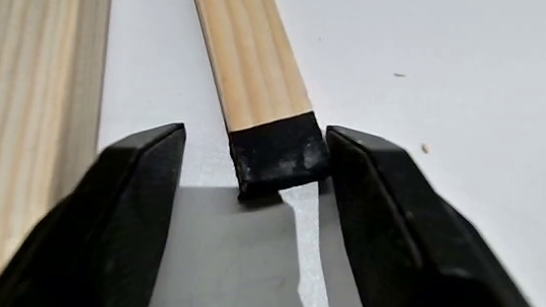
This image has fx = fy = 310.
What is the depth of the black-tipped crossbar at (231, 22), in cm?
11.3
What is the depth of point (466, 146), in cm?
10.6
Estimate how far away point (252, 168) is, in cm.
9.0
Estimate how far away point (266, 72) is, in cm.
10.4
